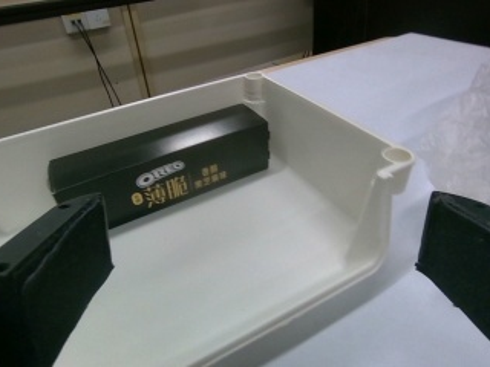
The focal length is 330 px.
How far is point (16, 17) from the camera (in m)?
0.911
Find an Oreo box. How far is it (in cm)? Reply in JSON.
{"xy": [153, 168], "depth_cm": 27.0}
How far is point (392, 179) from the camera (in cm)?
19.1
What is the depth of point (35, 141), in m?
0.271
